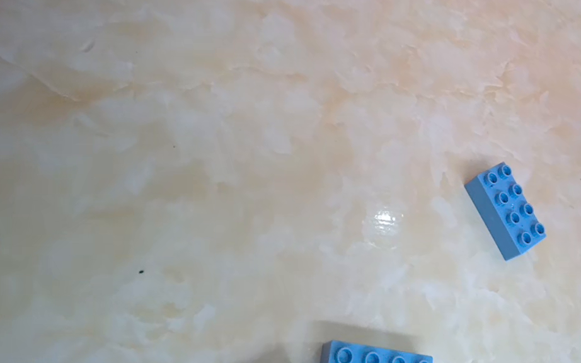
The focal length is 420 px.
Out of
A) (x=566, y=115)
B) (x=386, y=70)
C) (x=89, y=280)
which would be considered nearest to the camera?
(x=89, y=280)

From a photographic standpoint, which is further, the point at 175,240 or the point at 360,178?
the point at 360,178

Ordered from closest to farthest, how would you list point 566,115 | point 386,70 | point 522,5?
1. point 386,70
2. point 566,115
3. point 522,5

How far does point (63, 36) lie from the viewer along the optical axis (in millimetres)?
299

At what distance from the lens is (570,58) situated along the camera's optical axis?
1.286ft

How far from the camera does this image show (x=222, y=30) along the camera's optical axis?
1.056 feet

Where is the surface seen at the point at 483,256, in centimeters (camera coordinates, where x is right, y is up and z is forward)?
(14.2, -5.3, 28.9)

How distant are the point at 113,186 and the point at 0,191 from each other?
0.047 metres

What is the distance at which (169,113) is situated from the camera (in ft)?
0.956

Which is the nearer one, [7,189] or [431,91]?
[7,189]

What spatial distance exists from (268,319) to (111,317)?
2.97 inches

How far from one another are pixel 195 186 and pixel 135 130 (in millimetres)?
45

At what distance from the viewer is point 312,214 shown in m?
0.280

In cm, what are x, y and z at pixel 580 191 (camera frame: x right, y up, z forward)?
(26.0, -0.7, 32.9)

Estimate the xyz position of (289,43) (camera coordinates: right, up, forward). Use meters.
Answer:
(0.003, 0.095, 0.330)

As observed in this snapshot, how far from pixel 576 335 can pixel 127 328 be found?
299mm

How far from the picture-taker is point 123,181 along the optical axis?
0.890 feet

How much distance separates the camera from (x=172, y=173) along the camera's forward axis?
27.7 cm

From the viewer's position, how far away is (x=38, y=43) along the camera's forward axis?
0.969ft

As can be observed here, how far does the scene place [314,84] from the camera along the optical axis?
12.56 inches

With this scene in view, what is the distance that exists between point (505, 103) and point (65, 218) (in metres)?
0.328

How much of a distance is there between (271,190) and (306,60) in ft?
0.335

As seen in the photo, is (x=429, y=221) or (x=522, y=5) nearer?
(x=429, y=221)
